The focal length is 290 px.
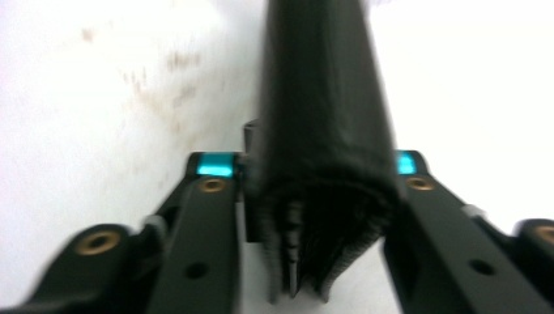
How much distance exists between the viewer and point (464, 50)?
0.187 metres

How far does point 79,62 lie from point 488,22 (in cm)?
28.1

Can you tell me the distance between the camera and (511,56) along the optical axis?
0.185 metres

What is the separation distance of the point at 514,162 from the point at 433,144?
0.038 m

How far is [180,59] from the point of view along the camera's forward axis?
17.6 centimetres

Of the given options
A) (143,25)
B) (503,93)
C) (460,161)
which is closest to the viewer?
(460,161)

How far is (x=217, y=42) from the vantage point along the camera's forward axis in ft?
0.612

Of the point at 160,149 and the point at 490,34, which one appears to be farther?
the point at 490,34

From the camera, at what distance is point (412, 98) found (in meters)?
0.161

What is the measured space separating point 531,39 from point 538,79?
0.043m

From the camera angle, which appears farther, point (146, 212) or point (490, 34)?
point (490, 34)

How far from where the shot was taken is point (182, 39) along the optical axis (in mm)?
187

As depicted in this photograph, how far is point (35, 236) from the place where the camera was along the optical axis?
11.4cm

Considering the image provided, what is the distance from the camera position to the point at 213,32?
0.193m

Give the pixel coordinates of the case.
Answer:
(323,131)

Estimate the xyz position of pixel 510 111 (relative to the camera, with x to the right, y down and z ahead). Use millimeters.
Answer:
(130, -25, 157)

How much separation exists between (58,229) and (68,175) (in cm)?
2.6

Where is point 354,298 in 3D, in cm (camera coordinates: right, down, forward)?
(2.8, 5.1, 10.1)
